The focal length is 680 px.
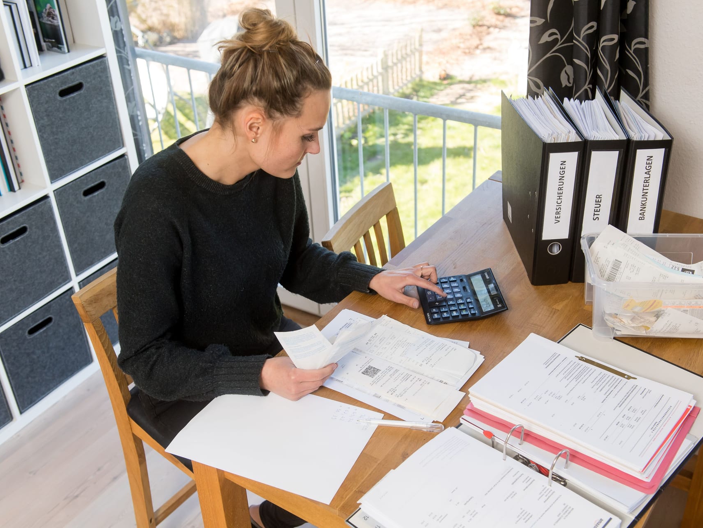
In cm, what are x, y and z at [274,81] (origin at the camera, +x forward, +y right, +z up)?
(117, -13, 31)

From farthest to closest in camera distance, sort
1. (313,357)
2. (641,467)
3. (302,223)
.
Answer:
(302,223) > (313,357) > (641,467)

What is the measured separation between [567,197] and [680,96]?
1.61 ft

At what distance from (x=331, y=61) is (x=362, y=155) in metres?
0.36

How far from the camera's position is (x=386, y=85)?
7.16ft

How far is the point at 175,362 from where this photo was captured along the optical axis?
1235 millimetres

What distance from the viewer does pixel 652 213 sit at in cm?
135

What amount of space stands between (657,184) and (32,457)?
1913mm

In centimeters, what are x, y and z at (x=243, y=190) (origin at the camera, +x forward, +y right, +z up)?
(138, -22, 15)

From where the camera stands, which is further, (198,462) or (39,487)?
(39,487)

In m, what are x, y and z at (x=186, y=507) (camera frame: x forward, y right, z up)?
(1.92, -0.46, -0.68)

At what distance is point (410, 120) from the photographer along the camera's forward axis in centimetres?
227

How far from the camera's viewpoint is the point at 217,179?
4.37ft

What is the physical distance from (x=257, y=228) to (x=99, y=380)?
4.27ft

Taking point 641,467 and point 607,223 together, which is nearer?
point 641,467

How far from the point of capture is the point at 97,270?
7.93 ft

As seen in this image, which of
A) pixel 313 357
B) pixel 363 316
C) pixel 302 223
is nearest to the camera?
pixel 313 357

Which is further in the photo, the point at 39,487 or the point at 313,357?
the point at 39,487

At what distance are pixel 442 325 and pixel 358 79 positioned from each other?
1.17 metres

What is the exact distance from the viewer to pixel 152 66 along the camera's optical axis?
254 centimetres

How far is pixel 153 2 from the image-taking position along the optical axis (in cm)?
235

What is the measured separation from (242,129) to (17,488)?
4.62 ft

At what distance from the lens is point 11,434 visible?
2.18 meters
